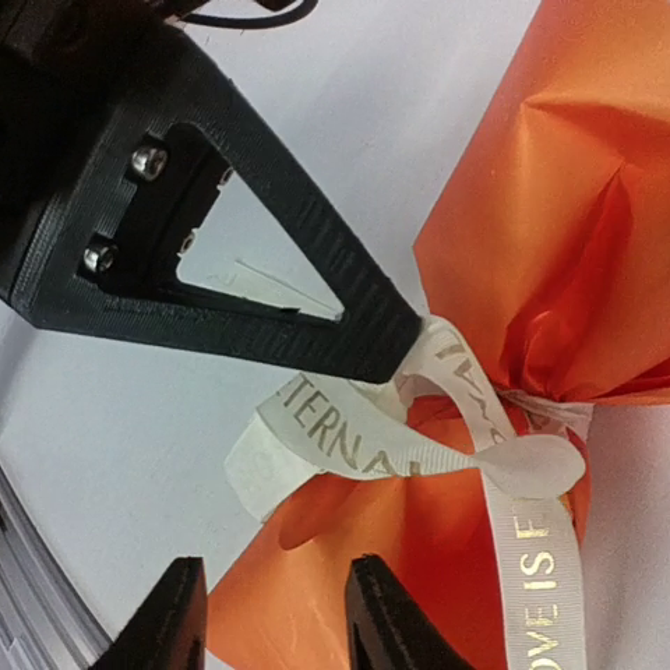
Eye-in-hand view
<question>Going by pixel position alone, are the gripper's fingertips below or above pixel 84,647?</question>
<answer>above</answer>
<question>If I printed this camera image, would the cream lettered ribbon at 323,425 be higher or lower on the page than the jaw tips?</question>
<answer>higher</answer>
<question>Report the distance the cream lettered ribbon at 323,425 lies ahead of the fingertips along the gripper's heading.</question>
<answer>31 millimetres</answer>
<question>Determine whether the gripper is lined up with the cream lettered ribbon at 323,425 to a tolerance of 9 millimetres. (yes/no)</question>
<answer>no</answer>
